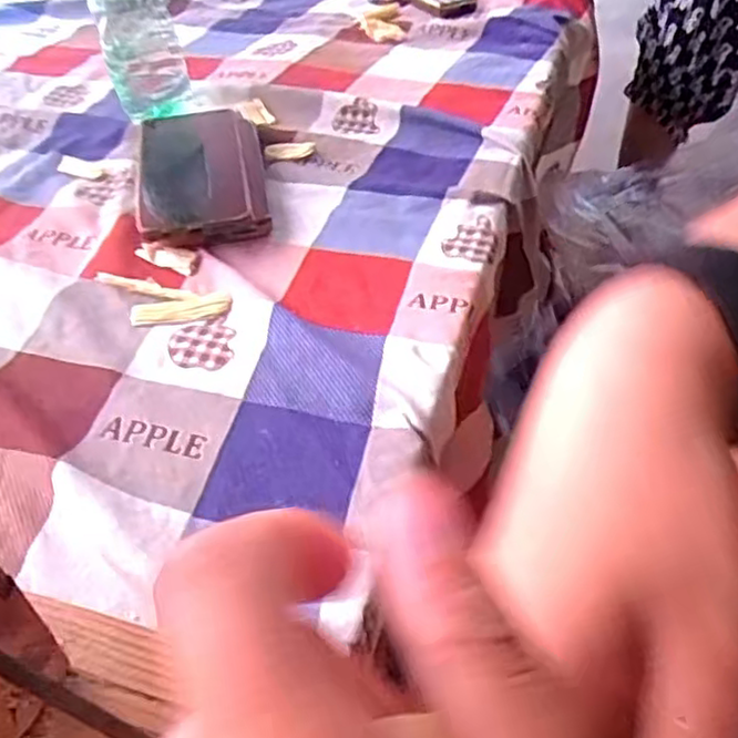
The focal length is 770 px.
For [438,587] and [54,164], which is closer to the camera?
[438,587]

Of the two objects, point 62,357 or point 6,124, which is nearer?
point 62,357

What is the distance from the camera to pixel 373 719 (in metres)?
0.105

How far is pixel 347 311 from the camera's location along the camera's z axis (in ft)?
1.593

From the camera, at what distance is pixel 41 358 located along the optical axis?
17.93 inches

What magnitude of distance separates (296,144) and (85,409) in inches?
12.20

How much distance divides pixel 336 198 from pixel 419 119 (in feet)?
0.434

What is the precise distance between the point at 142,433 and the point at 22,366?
0.313 feet

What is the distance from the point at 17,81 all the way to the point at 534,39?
1.748 feet

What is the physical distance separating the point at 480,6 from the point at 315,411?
65.8 cm

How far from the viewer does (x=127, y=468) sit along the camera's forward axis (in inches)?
15.53

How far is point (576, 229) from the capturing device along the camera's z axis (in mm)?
754

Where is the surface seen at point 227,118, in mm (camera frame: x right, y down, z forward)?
(-115, -204, 627)

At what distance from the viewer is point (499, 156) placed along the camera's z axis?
0.621 metres

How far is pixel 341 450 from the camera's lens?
399 mm

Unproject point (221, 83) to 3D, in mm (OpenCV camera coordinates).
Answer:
(-142, -274, 739)

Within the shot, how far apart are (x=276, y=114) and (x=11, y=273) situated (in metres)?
0.278

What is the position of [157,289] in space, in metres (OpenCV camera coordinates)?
(-0.136, -0.051, 0.498)

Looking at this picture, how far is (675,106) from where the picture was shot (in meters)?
0.981

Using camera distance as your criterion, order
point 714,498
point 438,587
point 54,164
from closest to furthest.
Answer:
point 438,587 → point 714,498 → point 54,164

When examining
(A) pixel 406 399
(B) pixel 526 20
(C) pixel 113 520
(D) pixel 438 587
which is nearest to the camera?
(D) pixel 438 587

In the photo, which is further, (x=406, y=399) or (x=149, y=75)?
(x=149, y=75)

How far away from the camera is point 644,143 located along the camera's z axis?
101.4 cm
